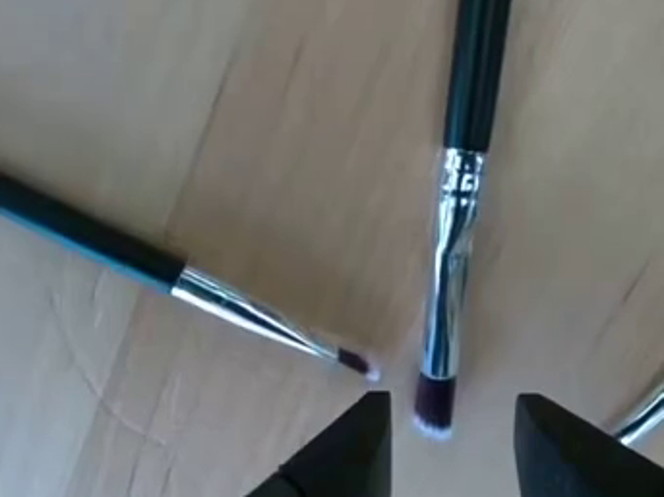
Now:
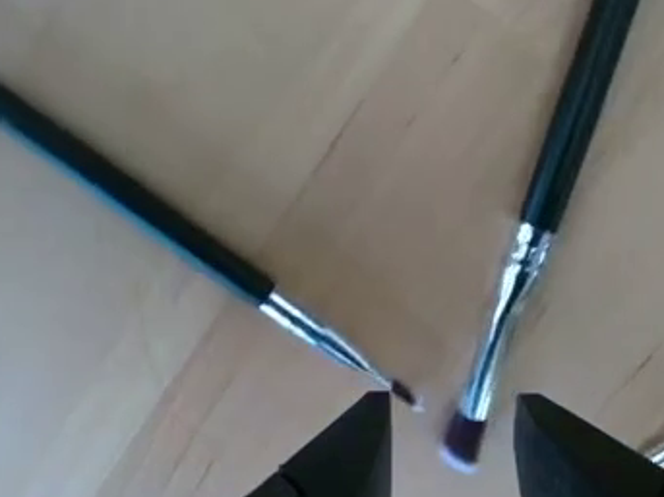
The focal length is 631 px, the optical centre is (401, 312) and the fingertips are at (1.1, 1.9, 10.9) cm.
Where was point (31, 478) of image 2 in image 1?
out of view
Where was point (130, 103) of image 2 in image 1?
out of view
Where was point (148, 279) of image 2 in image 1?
[54, 279]
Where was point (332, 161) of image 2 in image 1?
[218, 123]
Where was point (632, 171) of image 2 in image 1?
[567, 68]
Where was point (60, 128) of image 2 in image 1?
out of view
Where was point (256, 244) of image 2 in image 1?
[159, 225]
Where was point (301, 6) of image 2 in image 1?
out of view
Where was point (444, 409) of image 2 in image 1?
[408, 376]
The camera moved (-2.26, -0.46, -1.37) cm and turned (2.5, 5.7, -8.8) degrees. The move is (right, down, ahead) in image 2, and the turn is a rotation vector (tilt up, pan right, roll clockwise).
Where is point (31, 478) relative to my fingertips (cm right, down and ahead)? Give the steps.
In image 1: out of view, so can't triangulate
Depth by eye ~ 12.4 cm
Right of the camera = (x - centre x) * depth / focal length = (31 - 401) * 12.4 / 631 = -7.3 cm
Down from the camera = (y - centre y) * depth / focal length = (478 - 312) * 12.4 / 631 = 3.3 cm
Offset = (right, down, depth) - fingertips = (-7.3, 3.3, 12.4) - (1.1, 1.9, 10.9) = (-8.4, 1.4, 1.5) cm
Between the fingers? no
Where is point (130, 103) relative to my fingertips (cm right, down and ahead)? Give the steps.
In image 1: out of view, so can't triangulate
Depth by eye ~ 10.6 cm
Right of the camera = (x - centre x) * depth / focal length = (130 - 401) * 10.6 / 631 = -4.6 cm
Down from the camera = (y - centre y) * depth / focal length = (103 - 312) * 10.6 / 631 = -3.5 cm
Offset = (right, down, depth) - fingertips = (-4.6, -3.5, 10.6) - (1.1, 1.9, 10.9) = (-5.7, -5.4, -0.3) cm
Between the fingers? no
